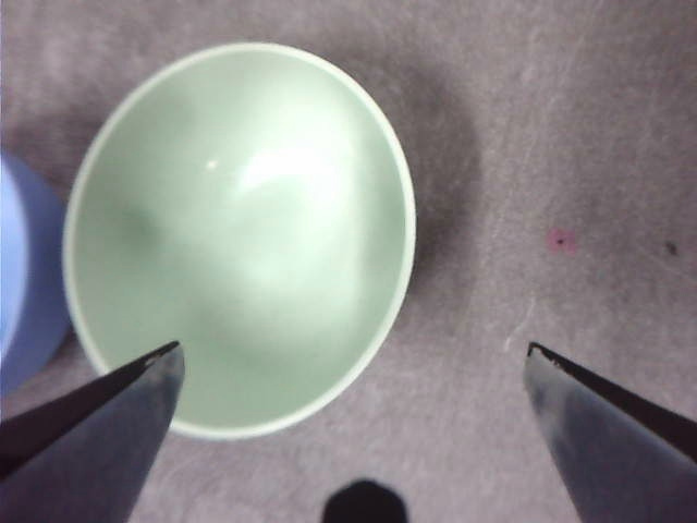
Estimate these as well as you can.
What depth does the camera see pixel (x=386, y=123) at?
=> Measured from the camera, pixel (x=386, y=123) is 15.7 centimeters away.
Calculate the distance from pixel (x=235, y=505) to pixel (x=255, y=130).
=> The estimated distance from pixel (x=255, y=130) to pixel (x=235, y=505) is 16.7 centimeters.
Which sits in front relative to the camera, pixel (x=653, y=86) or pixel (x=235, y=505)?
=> Weighing pixel (x=653, y=86) against pixel (x=235, y=505) for camera distance, the nearer is pixel (x=653, y=86).
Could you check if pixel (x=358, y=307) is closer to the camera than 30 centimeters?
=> Yes.
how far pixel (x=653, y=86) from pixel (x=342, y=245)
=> Taking depth into account, pixel (x=653, y=86) and pixel (x=342, y=245) are 13.6 centimeters apart.
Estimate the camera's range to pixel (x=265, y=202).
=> The picture puts pixel (x=265, y=202) at a depth of 22.8 centimeters.
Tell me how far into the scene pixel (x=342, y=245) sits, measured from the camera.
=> The range from the camera to pixel (x=342, y=245) is 21.7 centimeters.
